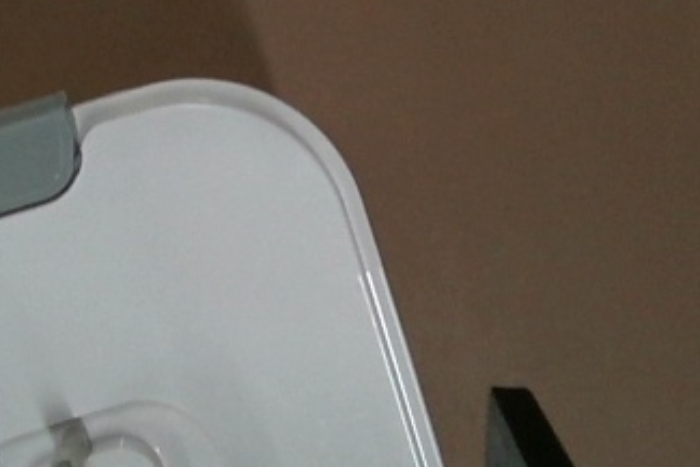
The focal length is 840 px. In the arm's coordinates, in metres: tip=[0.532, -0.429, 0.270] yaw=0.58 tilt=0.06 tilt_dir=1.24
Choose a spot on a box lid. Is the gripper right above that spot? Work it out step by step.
Box lid: pixel (184, 334)
Going straight down, the gripper lands at: (246, 283)
Error right in the picture ≈ -0.021 m
Error up in the picture ≈ -0.017 m
Picture right, in the arm's axes = (cos(yaw), sin(yaw)) = (cos(0.58), sin(0.58)) = (0.836, 0.548)
Picture up, in the arm's axes = (-sin(yaw), cos(yaw)) = (-0.548, 0.836)
Move = error right × picture right + error up × picture up = -0.021 × (0.836, 0.548) + (-0.017) × (-0.548, 0.836) = (-0.008, -0.026) m
New position = tip + move = (0.532, -0.429) + (-0.008, -0.026) = (0.524, -0.455) m
Length of the move = √((-0.008)² + (-0.026)²) = 0.027 m
Lined up (within 0.02 m)? 0.027 ≥ 0.02, so no
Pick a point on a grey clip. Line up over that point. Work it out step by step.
Grey clip: pixel (11, 160)
Going straight down, the gripper lands at: (246, 283)
Error right in the picture ≈ -0.075 m
Error up in the picture ≈ 0.044 m
Picture right, in the arm's axes = (cos(yaw), sin(yaw)) = (cos(0.58), sin(0.58)) = (0.836, 0.548)
Picture up, in the arm's axes = (-sin(yaw), cos(yaw)) = (-0.548, 0.836)
Move = error right × picture right + error up × picture up = -0.075 × (0.836, 0.548) + 0.044 × (-0.548, 0.836) = (-0.087, -0.004) m
New position = tip + move = (0.532, -0.429) + (-0.087, -0.004) = (0.445, -0.433) m
Length of the move = √((-0.087)² + (-0.004)²) = 0.087 m
Lined up to begin with (within 0.02 m)? 0.087 ≥ 0.02, so no
